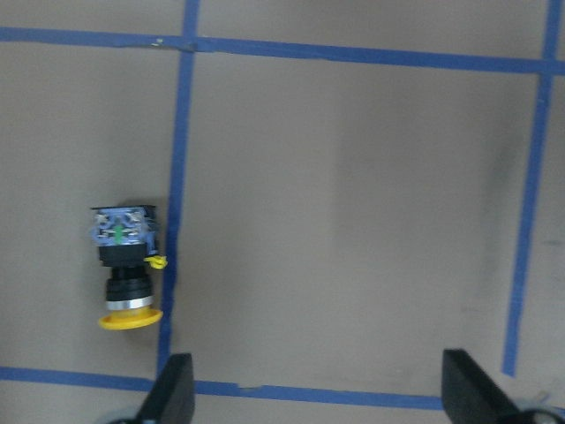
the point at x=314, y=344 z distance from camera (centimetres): 28.9
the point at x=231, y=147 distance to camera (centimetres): 28.1
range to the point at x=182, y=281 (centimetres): 28.8
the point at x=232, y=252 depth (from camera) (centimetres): 28.6
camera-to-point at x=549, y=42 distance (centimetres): 27.4
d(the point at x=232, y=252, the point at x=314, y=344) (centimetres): 8.7
